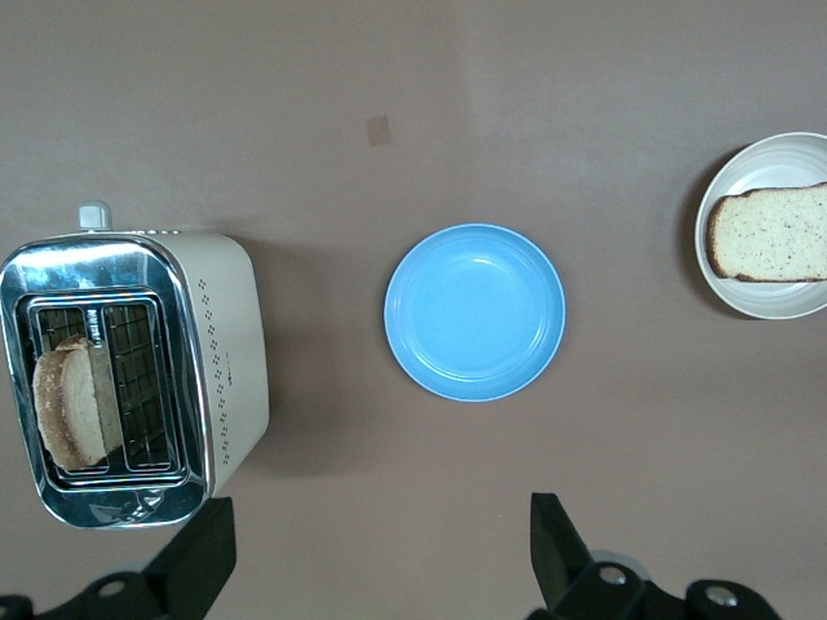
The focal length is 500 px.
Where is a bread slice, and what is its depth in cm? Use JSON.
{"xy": [765, 233], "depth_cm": 54.0}
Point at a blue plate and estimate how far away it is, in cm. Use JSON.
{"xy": [474, 302], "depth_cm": 56.5}
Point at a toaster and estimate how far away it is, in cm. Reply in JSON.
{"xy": [162, 300], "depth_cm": 39.1}
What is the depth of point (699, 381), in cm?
58.8
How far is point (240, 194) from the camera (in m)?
0.556
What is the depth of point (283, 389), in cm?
59.3
